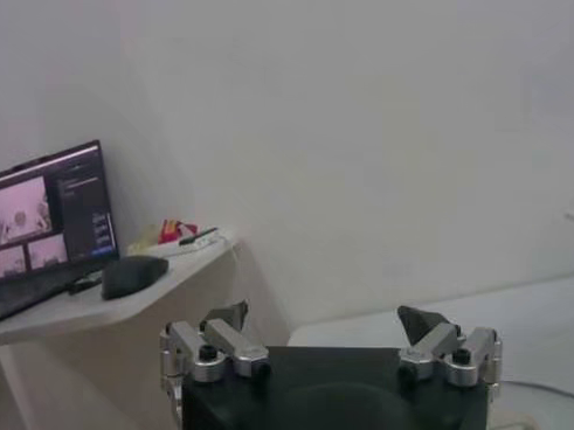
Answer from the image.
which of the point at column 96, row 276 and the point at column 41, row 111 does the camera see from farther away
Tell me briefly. The more distant is the point at column 41, row 111.
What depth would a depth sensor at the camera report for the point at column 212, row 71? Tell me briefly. Maybe 27.7 inches.
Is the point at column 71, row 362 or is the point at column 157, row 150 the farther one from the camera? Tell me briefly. The point at column 71, row 362 is the farther one.
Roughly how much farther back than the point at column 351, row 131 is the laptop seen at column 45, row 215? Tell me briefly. Depth difference is 6.2 inches.
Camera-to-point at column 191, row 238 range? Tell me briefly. Close to 25.9 inches.
